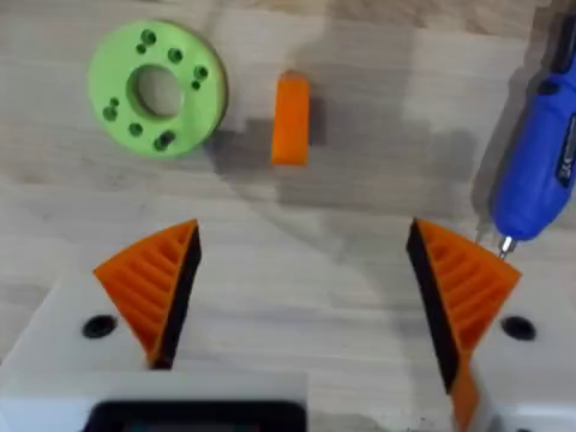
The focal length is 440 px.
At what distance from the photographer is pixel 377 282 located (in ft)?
1.226

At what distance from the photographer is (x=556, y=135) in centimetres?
28.3

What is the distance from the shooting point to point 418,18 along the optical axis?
29.4cm

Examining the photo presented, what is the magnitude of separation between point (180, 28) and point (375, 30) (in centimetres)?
12.9

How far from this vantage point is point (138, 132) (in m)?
0.312

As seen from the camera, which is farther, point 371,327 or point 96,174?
point 371,327

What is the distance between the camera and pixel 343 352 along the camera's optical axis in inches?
15.87

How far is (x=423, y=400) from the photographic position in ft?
1.397

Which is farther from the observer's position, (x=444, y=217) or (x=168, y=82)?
(x=444, y=217)

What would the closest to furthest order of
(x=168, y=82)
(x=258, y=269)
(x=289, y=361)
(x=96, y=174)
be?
1. (x=168, y=82)
2. (x=96, y=174)
3. (x=258, y=269)
4. (x=289, y=361)

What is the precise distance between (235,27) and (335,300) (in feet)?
0.760

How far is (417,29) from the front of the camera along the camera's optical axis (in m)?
0.296

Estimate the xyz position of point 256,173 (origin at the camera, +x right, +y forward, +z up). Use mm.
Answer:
(-24, 337, 33)

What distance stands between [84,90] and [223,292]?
19.0cm

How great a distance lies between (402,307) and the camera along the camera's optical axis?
38.3 centimetres

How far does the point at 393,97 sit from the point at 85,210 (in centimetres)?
25.2

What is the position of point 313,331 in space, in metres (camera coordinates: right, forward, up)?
(0.023, 0.394, -0.104)

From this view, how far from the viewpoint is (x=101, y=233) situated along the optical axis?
0.359 meters

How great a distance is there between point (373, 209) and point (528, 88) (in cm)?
14.1

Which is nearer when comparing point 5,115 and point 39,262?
point 5,115

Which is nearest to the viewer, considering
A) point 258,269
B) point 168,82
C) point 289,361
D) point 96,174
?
point 168,82

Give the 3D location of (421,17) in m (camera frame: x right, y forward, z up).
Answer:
(0.091, 0.293, 0.135)

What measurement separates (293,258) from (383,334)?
11.2 cm
